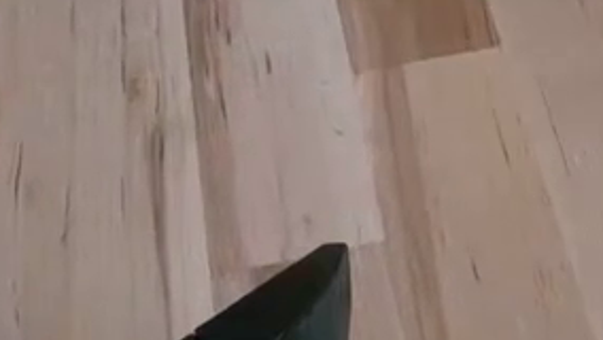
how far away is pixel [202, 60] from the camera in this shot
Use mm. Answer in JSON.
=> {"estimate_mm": 204}
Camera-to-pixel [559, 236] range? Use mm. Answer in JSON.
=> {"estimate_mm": 170}
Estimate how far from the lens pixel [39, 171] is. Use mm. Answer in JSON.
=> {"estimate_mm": 197}
